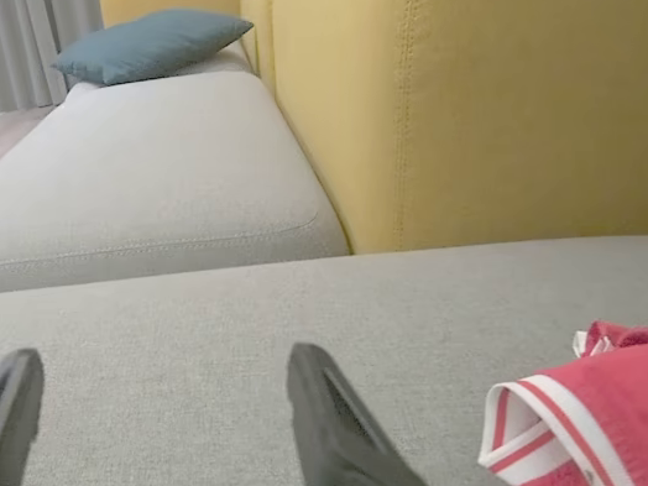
the point at (550, 9) observed depth:
59.4 cm.
depth of the point at (134, 61):
164.8 cm.
which farther the point at (83, 68) or the point at (157, 411):
The point at (83, 68).
the point at (538, 212) z distance from camera:
66.5 cm.
viewer distance to the point at (51, 200):
74.0 cm.
the point at (376, 220) z distance from camera:
70.1 cm.
distance between the point at (157, 411) and the point at (134, 61):
151.1 cm.
